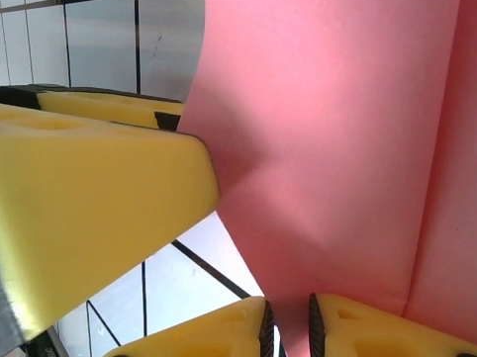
Need to align with the pink-red paper @ (395, 102): what's my horizontal and vertical correction? Roughly is fine.
Answer:
Right 0.02 m, then up 0.05 m.
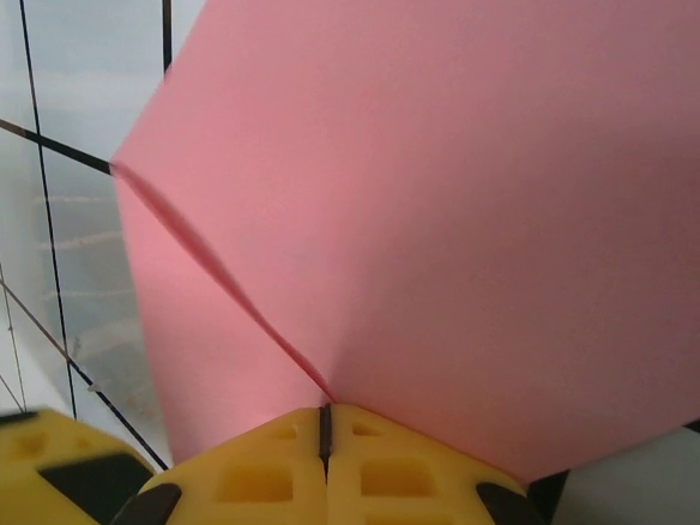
Need to align with the pink-red paper @ (438, 163): what's my horizontal and vertical correction? Roughly is fine.
Answer:
Right 0.02 m, then up 0.05 m.
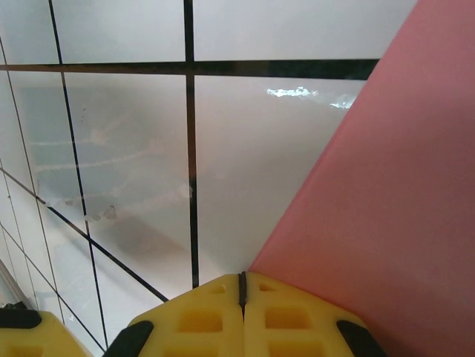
Need to align with the pink-red paper @ (375, 234): what's my horizontal and vertical correction? Roughly is fine.
Answer:
Right 0.03 m, then up 0.03 m.
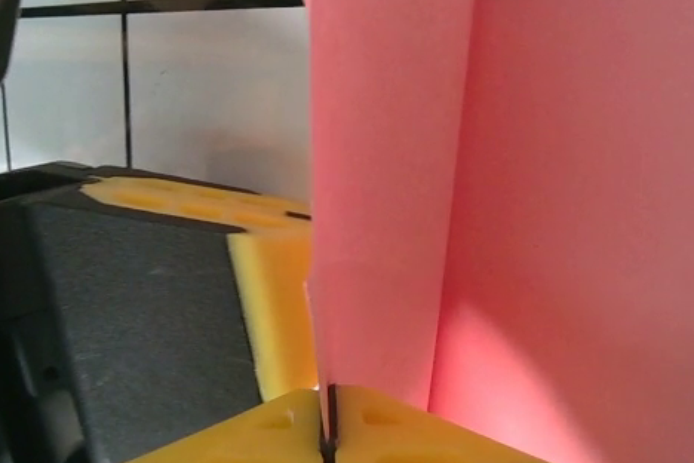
Need to align with the pink-red paper @ (611, 275): what's my horizontal and vertical correction? Roughly is fine.
Answer:
Right 0.05 m, then up 0.02 m.
